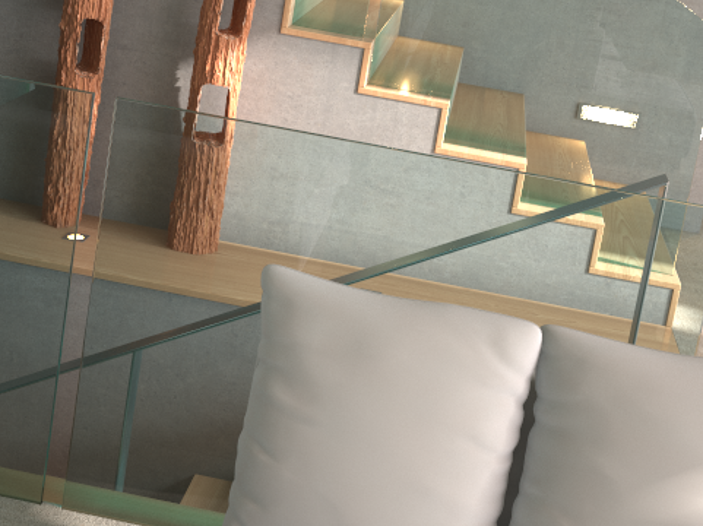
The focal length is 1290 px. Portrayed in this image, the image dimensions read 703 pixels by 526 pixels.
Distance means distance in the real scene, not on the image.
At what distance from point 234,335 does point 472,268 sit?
0.55 m

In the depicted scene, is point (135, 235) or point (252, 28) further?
point (252, 28)

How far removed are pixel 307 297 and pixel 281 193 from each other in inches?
25.6

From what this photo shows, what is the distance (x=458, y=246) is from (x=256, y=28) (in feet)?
7.26

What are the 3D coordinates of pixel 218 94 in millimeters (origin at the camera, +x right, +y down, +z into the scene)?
(-505, -635, 4871)

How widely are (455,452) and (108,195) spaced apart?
109cm

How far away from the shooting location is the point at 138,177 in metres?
2.85

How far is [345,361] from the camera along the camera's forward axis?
2.17 m

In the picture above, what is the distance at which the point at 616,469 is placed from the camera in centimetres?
215

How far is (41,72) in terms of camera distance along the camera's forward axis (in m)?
4.93

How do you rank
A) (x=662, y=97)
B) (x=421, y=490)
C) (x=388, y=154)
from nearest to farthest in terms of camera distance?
1. (x=421, y=490)
2. (x=388, y=154)
3. (x=662, y=97)

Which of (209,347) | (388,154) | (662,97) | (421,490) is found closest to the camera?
(421,490)

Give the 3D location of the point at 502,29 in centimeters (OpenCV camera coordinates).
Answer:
(56, -86, 474)

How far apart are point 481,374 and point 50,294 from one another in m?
1.19

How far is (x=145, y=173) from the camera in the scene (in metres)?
2.85

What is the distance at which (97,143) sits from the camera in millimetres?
4989

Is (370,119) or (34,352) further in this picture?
(370,119)

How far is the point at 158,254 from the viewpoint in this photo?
2901mm

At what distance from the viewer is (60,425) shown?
4.75 metres

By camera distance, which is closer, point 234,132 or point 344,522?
point 344,522

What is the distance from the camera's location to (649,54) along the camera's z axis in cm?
471

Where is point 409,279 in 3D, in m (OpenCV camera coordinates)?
(0.13, 0.03, 2.85)

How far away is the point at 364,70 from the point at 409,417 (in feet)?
9.09
